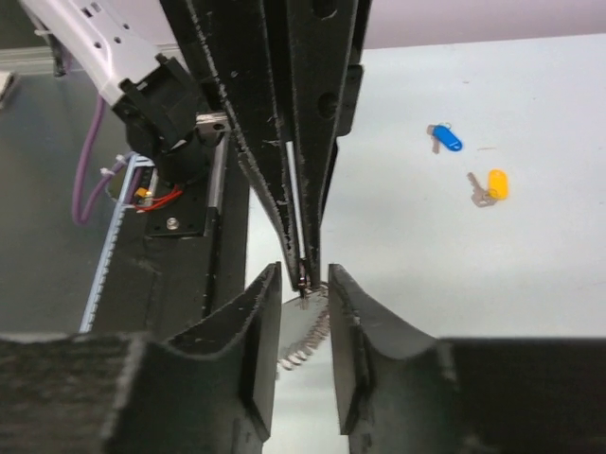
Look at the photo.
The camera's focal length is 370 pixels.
Direction to move the gripper sideways, away from the blue tag: left.
Direction to move the gripper sideways, away from the yellow-tagged key near 497,177: left.
For the blue tag near 440,132 to end up where the silver key near 483,199 is, the camera-frame move is 3.1 centimetres to the right, 9.4 centimetres down and 5.5 centimetres back.
